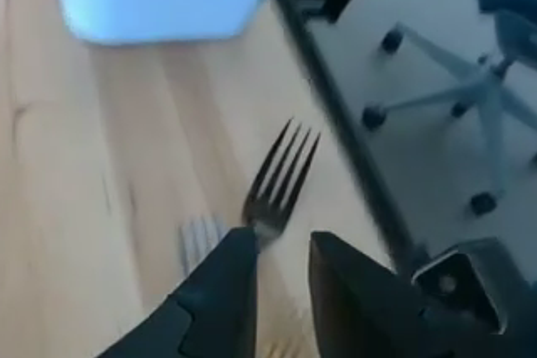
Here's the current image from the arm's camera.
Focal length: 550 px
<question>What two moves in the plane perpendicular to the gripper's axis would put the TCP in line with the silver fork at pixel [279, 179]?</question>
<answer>1.4 cm right, 6.1 cm down</answer>
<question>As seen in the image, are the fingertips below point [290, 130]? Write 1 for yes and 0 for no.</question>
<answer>1</answer>
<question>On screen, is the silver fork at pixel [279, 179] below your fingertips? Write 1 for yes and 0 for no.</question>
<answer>0</answer>
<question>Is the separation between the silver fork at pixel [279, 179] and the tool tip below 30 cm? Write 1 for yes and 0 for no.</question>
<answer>1</answer>
